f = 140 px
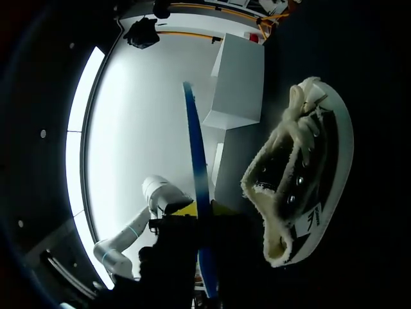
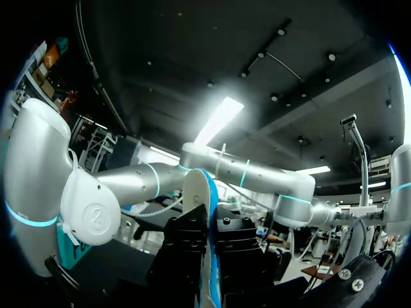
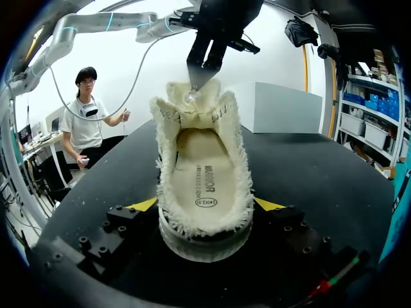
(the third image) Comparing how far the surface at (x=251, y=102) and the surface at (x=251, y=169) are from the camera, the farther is the surface at (x=251, y=102).
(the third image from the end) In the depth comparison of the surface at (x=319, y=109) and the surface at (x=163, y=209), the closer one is the surface at (x=319, y=109).
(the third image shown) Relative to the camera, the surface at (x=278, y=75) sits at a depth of one hundred three centimetres.
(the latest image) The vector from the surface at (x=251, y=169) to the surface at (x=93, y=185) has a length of twenty-four centimetres.
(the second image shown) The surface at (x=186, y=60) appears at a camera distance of one hundred seventy-three centimetres.
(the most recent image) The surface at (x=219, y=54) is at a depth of fourteen centimetres.
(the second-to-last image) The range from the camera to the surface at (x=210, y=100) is two hundred forty-five centimetres.
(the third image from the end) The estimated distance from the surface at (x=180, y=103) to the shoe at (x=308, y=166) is one hundred fifty-six centimetres.
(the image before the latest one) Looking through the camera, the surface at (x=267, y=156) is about three hundred seventy-six centimetres away.
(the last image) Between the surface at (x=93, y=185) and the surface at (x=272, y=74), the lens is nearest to the surface at (x=93, y=185).
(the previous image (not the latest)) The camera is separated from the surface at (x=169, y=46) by one hundred fifty centimetres.
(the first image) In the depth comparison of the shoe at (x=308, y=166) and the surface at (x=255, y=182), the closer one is the shoe at (x=308, y=166).
